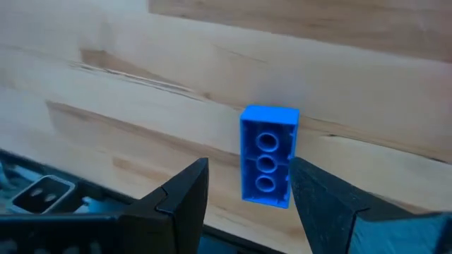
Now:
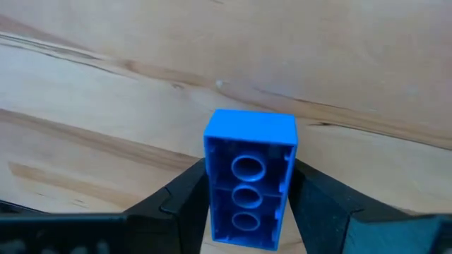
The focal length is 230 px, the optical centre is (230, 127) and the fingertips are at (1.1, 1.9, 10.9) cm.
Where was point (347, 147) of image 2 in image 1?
[349, 152]
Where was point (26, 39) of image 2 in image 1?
[145, 79]
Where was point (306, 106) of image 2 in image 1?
[319, 123]
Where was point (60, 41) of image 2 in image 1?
[165, 80]
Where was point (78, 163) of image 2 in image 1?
[161, 158]
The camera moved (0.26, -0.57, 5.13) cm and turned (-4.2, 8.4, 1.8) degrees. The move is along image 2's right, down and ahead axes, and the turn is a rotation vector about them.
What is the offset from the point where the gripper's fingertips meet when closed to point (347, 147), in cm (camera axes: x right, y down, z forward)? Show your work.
In image 1: (349, 152)
Lens distortion: small
With the camera's turn undone = (349, 152) rotated by (4.2, -8.4, -1.8) degrees = (309, 131)
Parallax in x = 309 − 347 = -38 px
Pixels from centre = 309 − 230 = 79 px
Depth = (focal length × move right − pixels from centre × move ahead) ÷ parallax = (230 × 0.26 − 79 × 5.13) ÷ (-38) = (59.8 − 405.27) ÷ (-38) = -345.47 ÷ (-38) = 9.1 cm
Right of the camera = (x − centre x) × depth ÷ focal length = (347 − 230) × 9.1 ÷ 230 = 4.6 cm
Down from the camera = (y − centre y) × depth ÷ focal length = (147 − 127) × 9.1 ÷ 230 = 0.8 cm
Offset = (right, down, depth) − fingertips = (4.6, 0.8, 9.1) − (1.1, 1.9, 10.9) = (3.5, -1.1, -1.8) cm
Would closing now pinch that exact spot? maybe
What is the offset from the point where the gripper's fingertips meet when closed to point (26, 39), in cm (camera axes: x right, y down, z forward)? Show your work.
In image 1: (145, 79)
Lens distortion: small
With the camera's turn undone = (145, 79) rotated by (4.2, -8.4, -1.8) degrees = (100, 61)
Parallax in x = 100 − 26 = 74 px
Pixels from centre = 100 − 230 = -130 px
Depth = (focal length × move right − pixels from centre × move ahead) ÷ parallax = (230 × 0.26 − (-130) × 5.13) ÷ 74 = (59.8 − (-666.9)) ÷ 74 = 726.7 ÷ 74 = 9.8 cm
Right of the camera = (x − centre x) × depth ÷ focal length = (26 − 230) × 9.8 ÷ 230 = -8.7 cm
Down from the camera = (y − centre y) × depth ÷ focal length = (39 − 127) × 9.8 ÷ 230 = -3.7 cm
Offset = (right, down, depth) − fingertips = (-8.7, -3.7, 9.8) − (1.1, 1.9, 10.9) = (-9.8, -5.6, -1.1) cm
Would closing now pinch that exact spot? no
